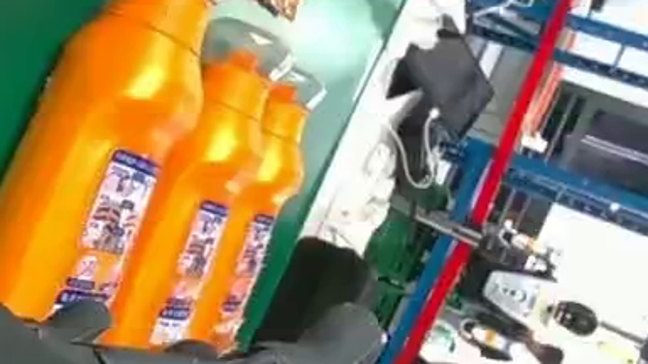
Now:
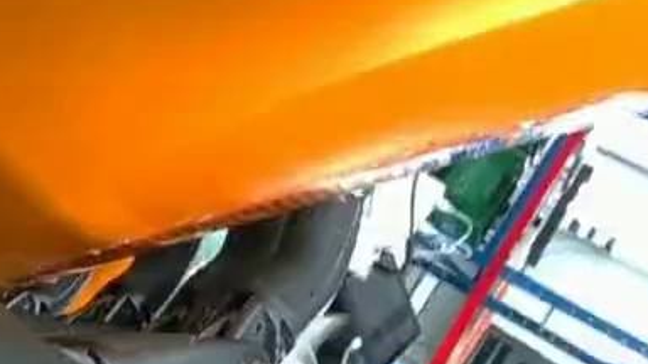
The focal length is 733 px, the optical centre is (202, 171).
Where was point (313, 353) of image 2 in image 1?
[394, 132]
